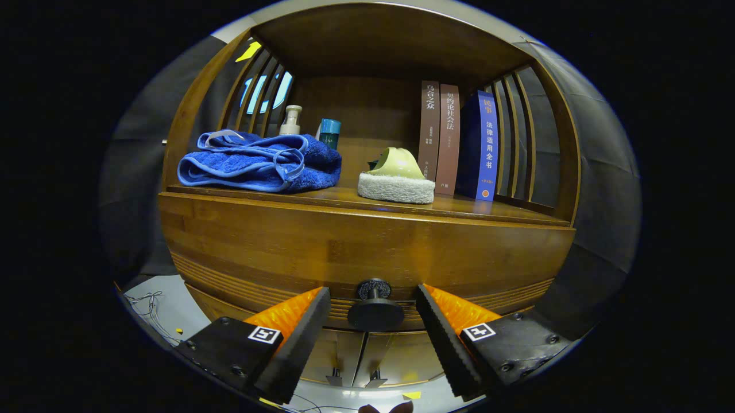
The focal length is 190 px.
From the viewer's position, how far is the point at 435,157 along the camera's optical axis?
0.31 m

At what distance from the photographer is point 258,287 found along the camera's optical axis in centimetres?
13.4

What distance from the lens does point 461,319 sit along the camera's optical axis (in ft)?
0.27

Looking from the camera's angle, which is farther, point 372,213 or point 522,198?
point 522,198

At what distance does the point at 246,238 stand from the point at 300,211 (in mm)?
57

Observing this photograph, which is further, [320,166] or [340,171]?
[340,171]

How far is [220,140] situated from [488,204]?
36.0 cm

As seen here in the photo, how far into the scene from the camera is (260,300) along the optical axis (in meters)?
0.14

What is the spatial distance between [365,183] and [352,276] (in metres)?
0.09

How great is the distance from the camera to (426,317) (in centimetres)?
10.6

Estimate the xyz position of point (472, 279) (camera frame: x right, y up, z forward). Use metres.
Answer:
(0.087, -0.065, 0.136)

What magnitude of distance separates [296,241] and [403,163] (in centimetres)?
12.1

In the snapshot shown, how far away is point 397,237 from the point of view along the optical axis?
12.6 cm

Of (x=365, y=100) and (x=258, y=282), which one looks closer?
(x=258, y=282)

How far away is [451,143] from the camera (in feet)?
1.00

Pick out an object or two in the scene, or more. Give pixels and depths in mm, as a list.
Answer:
- blue towel (258, 162): 139 mm

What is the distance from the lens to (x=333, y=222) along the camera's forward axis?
0.405 ft

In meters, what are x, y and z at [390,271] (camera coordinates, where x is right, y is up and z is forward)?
(0.013, -0.048, 0.132)
